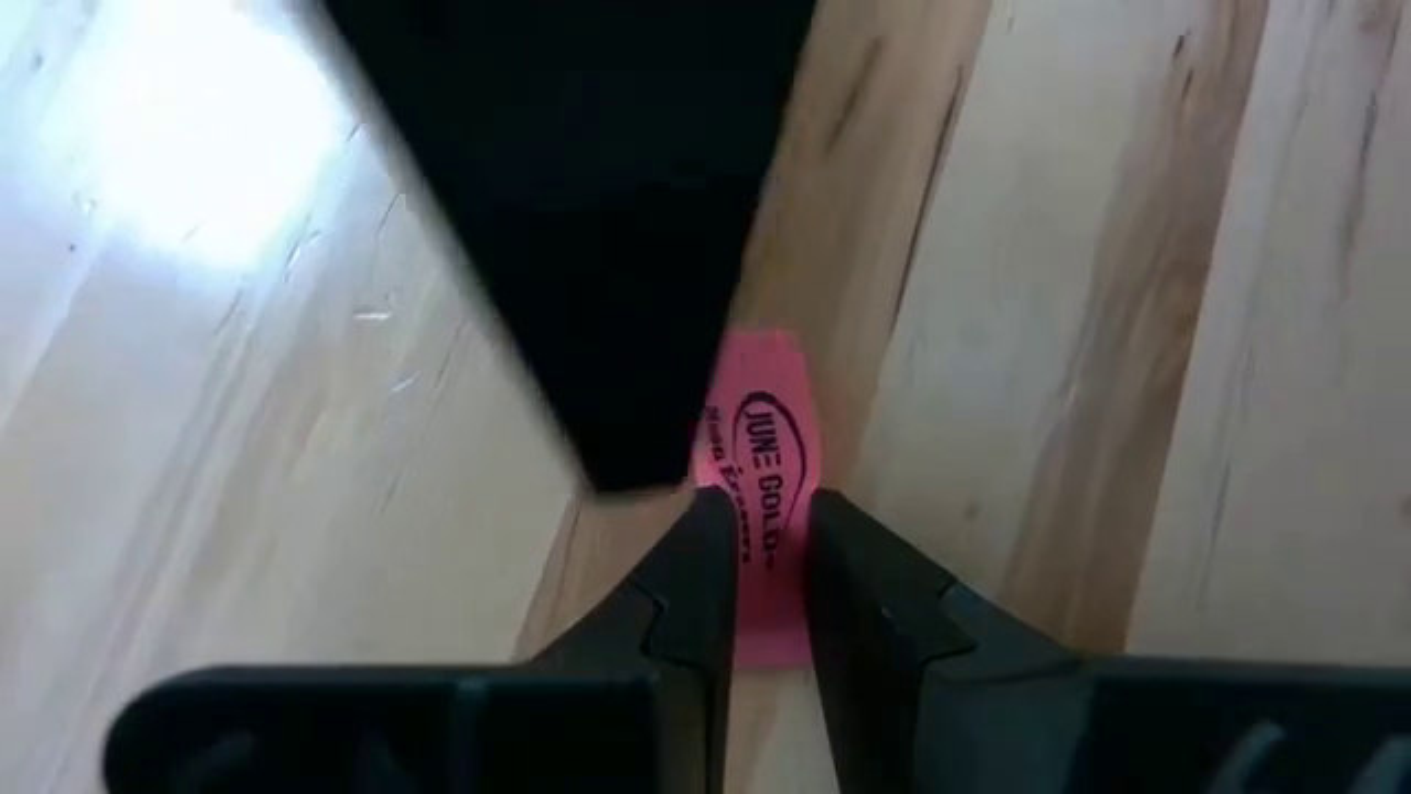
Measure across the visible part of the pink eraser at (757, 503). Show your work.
Real size ≈ 5.4 cm
Edges: (757, 329), (757, 669)
Size in the image = 669 − 329 = 340 px
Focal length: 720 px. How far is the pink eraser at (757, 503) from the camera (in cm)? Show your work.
Distance = focal length × real size ÷ size in the image = 720 × 5.4 ÷ 340 = 11.4 cm
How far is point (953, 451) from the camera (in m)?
0.11
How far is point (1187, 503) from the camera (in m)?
0.10
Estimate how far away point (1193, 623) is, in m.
0.10
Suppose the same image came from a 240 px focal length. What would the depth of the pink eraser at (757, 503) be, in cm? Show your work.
Distance = focal length × real size ÷ size in the image = 240 × 5.4 ÷ 340 = 3.8 cm
